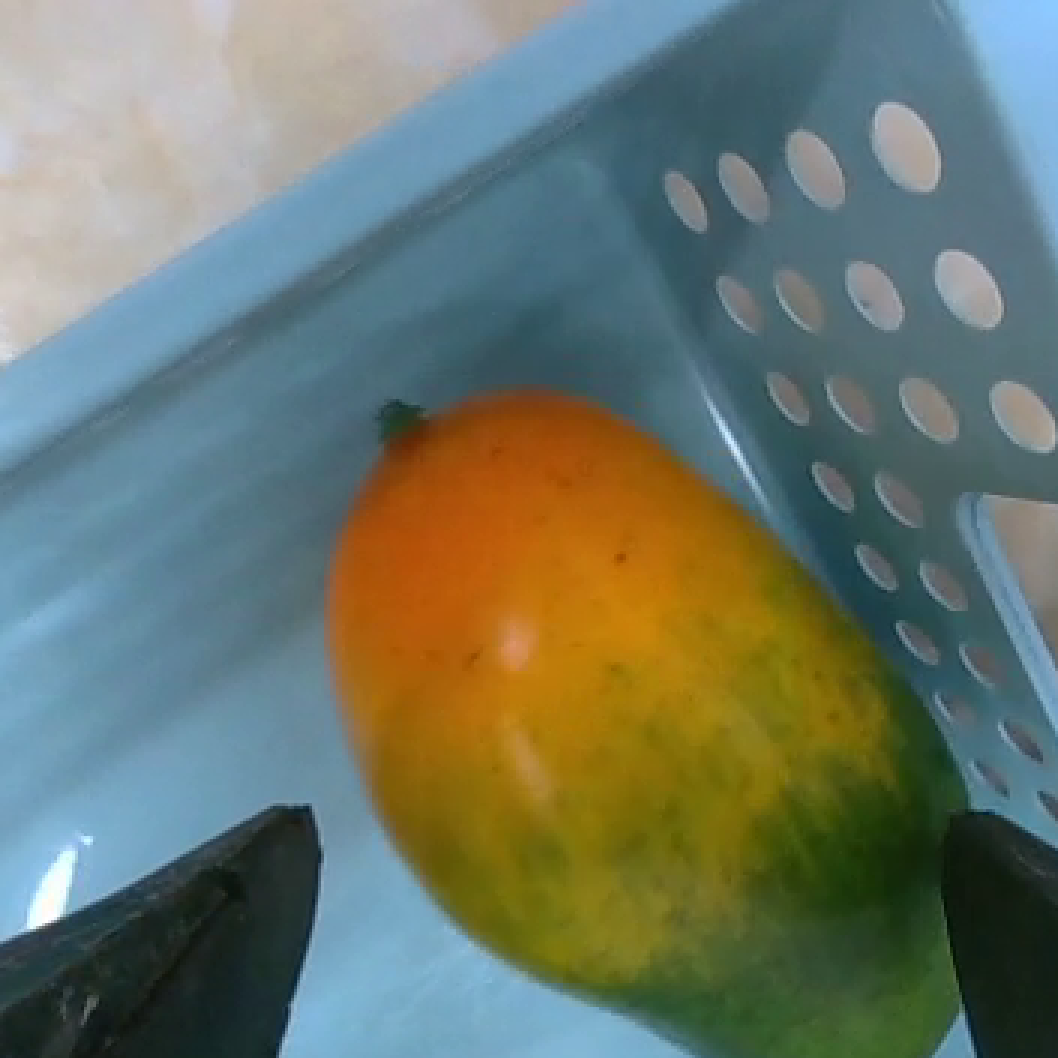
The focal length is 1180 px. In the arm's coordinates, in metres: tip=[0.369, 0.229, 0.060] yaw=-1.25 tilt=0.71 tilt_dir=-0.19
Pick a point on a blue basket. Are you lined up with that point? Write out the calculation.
Blue basket: at (801, 205)
Going straight down, the gripper lands at: (629, 816)
Error right in the picture ≈ 0.018 m
Error up in the picture ≈ 0.072 m
Picture right, in the arm's axes = (cos(yaw), sin(yaw)) = (cos(-1.25), sin(-1.25)) = (0.315, -0.949)
Picture up, in the arm's axes = (-sin(yaw), cos(yaw)) = (0.949, 0.315)
Move = error right × picture right + error up × picture up = 0.018 × (0.315, -0.949) + 0.072 × (0.949, 0.315) = (0.074, 0.006) m
New position = tip + move = (0.369, 0.229) + (0.074, 0.006) = (0.443, 0.235) m
Length of the move = √(0.074² + 0.006²) = 0.074 m
Lined up (within 0.02 m)? 0.074 ≥ 0.02, so no
